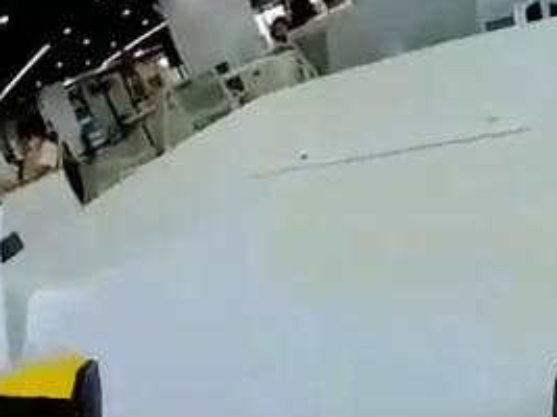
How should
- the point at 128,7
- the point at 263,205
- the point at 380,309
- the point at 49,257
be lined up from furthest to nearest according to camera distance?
the point at 128,7
the point at 49,257
the point at 263,205
the point at 380,309

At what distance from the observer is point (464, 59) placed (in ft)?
2.108

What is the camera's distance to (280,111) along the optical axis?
85.3 cm

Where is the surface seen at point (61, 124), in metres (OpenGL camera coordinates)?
(-2.749, 0.995, -4.979)

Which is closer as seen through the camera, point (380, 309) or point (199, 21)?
point (380, 309)

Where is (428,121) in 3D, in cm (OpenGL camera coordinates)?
(14.9, 8.6, -41.4)

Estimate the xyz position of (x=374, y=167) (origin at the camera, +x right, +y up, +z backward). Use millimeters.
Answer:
(81, 34, -367)

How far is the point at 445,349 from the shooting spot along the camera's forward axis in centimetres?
15.7

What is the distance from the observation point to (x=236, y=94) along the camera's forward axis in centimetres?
357.0

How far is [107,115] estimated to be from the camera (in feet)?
16.929

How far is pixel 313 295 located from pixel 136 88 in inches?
217.20

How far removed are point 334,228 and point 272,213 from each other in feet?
0.269

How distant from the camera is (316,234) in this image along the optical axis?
298mm

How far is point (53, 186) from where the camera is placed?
2070 millimetres

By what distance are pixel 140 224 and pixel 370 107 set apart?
33.4 centimetres

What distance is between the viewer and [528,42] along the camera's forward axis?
57.4 centimetres

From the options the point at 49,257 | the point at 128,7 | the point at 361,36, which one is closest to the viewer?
the point at 49,257

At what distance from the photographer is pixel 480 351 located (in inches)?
5.81

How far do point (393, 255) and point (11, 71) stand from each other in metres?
5.988

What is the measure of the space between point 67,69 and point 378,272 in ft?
18.611

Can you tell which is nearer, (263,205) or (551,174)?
(551,174)

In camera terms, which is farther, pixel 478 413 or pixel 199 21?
pixel 199 21

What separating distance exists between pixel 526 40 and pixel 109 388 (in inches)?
28.35
